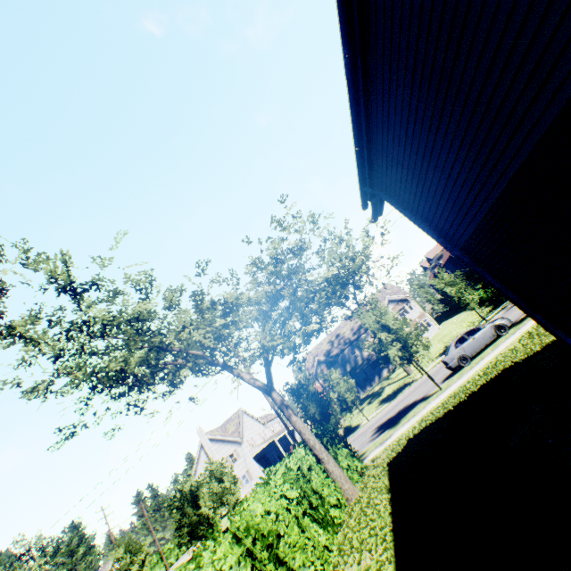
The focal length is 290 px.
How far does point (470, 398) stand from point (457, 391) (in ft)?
16.5

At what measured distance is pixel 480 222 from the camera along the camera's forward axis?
6035mm

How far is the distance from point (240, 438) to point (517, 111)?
50.4 m

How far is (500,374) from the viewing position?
1103cm

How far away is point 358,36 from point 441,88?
5.47ft

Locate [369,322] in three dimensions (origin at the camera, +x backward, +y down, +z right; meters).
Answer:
(-20.11, 2.61, 5.94)

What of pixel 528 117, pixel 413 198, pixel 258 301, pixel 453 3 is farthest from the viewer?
pixel 258 301

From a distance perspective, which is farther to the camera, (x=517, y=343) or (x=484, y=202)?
(x=517, y=343)

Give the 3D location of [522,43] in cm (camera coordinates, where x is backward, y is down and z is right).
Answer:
(-316, -268, 262)

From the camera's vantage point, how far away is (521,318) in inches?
722

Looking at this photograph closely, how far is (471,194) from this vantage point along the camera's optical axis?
5609mm

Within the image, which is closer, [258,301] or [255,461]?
[258,301]

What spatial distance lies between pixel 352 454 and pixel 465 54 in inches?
645

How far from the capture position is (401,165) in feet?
22.6

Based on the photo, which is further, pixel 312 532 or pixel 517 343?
pixel 517 343

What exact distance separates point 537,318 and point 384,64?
22.1 feet

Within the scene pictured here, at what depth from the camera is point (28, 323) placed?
27.7 ft

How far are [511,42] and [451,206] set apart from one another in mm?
3547

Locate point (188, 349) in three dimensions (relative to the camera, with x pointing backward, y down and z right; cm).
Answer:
(-1050, 235, -356)

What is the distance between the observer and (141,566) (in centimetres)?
3198

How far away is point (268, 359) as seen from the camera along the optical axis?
535 inches

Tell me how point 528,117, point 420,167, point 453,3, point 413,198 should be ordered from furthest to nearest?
point 413,198
point 420,167
point 528,117
point 453,3

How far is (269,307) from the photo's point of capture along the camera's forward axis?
49.9ft
